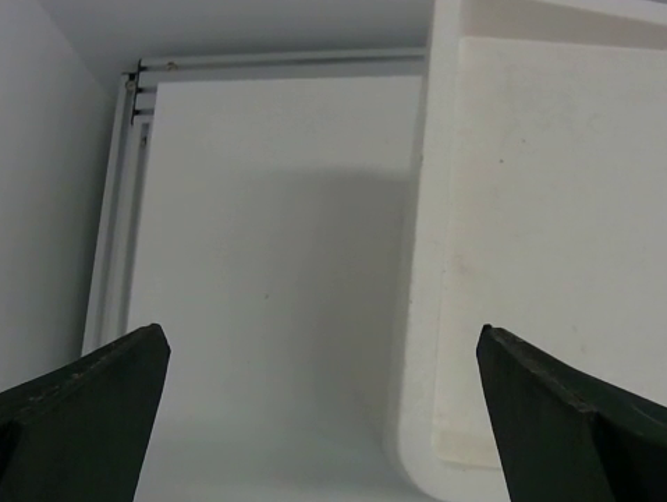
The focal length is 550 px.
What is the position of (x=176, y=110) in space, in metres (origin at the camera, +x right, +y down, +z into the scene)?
(-0.173, -0.154, 0.608)

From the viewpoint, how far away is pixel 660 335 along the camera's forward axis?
0.26m

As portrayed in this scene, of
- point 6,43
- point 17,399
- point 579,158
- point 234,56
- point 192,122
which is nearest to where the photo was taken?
point 17,399

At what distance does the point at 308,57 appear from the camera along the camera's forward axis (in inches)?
24.95

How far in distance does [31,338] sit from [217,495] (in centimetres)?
24.3

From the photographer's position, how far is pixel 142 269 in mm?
549

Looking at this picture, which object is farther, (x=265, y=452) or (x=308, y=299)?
(x=308, y=299)

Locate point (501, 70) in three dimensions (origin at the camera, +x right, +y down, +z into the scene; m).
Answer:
(0.096, -0.102, 0.311)

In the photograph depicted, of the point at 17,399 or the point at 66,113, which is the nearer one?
the point at 17,399

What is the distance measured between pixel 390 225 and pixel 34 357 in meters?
0.38

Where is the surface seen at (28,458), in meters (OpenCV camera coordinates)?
(-0.048, 0.033, 0.086)

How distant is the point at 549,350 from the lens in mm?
262

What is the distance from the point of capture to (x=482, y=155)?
29.5cm

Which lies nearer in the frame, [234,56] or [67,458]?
[67,458]

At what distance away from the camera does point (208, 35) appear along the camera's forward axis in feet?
2.07

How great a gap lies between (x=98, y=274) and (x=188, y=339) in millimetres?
143

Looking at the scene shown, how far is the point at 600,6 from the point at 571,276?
0.15 meters

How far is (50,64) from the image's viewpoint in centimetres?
58.7

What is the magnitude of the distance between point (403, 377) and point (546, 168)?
0.472ft

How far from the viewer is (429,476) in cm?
21.5

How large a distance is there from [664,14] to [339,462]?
0.40m

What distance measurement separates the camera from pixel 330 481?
470mm

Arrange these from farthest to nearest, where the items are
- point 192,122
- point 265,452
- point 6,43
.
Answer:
point 192,122
point 6,43
point 265,452
